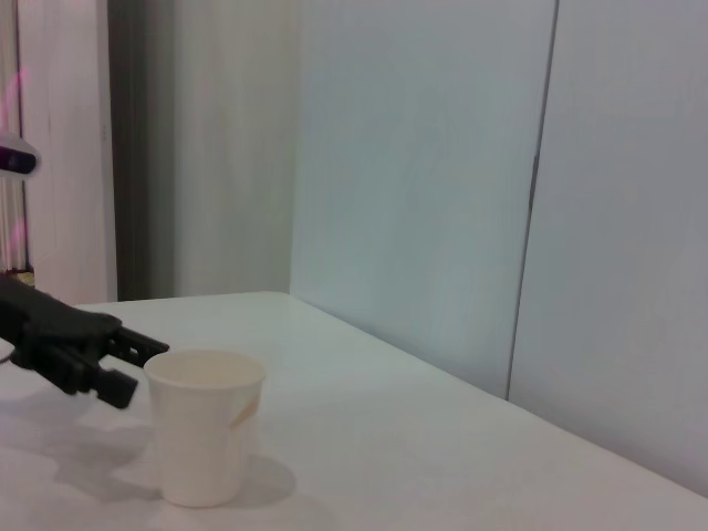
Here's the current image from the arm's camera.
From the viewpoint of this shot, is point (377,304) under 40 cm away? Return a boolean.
False
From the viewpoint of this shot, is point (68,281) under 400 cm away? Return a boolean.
True
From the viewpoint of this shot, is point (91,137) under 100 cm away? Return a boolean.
False
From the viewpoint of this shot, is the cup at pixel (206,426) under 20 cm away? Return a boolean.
False
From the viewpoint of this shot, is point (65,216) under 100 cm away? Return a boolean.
False
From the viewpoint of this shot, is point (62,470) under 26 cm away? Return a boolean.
False
